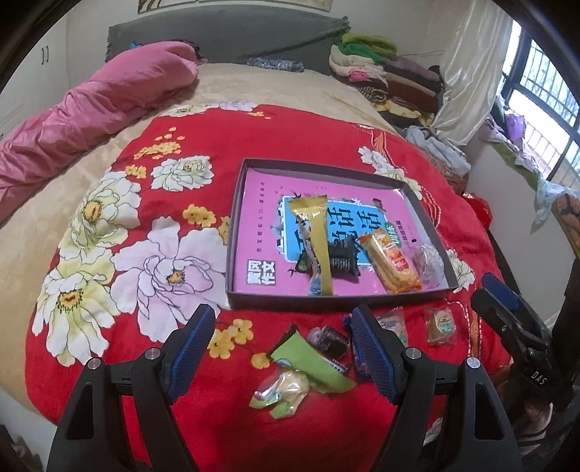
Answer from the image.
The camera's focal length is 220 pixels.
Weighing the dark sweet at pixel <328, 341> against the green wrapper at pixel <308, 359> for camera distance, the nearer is the green wrapper.
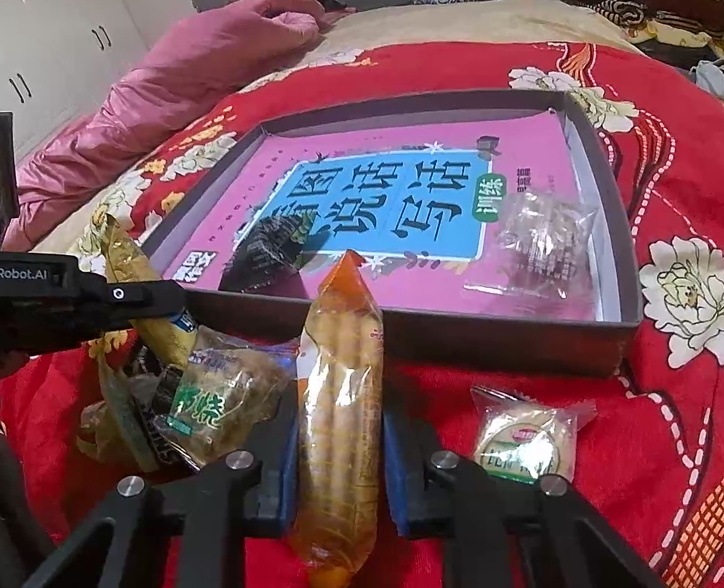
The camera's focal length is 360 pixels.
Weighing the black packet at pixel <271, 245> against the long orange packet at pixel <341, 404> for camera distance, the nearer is the long orange packet.
